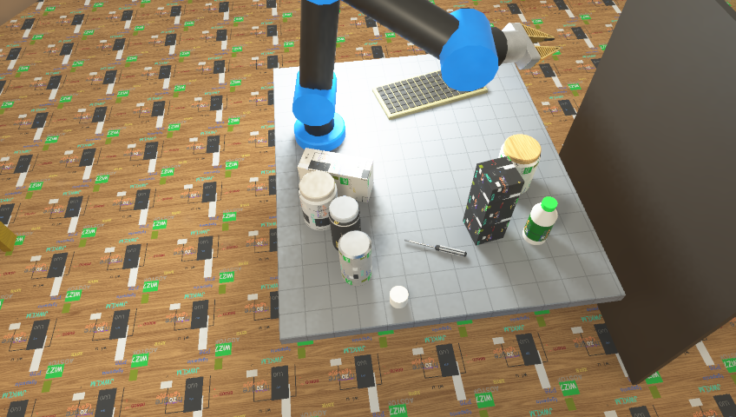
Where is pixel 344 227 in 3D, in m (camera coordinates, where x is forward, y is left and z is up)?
(0.998, 0.049, -0.038)

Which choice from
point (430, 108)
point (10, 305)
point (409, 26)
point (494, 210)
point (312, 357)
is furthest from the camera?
point (10, 305)

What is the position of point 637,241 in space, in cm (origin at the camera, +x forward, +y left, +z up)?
(152.7, -83.9, -10.4)

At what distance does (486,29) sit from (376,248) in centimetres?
50.1

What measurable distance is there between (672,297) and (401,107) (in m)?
0.939

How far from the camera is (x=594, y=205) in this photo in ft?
5.756

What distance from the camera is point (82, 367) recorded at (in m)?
1.712

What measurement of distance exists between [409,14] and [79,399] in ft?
5.345

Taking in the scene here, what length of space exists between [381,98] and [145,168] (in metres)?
1.386

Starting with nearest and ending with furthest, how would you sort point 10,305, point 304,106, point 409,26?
point 409,26
point 304,106
point 10,305

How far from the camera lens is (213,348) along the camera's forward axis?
1743 millimetres

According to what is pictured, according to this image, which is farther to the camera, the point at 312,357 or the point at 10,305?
the point at 10,305

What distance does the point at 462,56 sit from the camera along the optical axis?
86.0 centimetres

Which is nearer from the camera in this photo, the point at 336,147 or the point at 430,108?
the point at 336,147

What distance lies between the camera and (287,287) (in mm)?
1040

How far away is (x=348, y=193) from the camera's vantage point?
3.789 feet

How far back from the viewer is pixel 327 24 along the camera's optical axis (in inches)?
39.29

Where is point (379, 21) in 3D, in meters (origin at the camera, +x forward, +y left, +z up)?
(0.918, -0.022, 0.350)

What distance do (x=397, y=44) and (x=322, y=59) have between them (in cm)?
181.9

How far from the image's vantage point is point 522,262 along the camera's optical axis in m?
1.066

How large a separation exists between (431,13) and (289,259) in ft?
1.902

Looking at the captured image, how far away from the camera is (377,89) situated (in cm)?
138.1
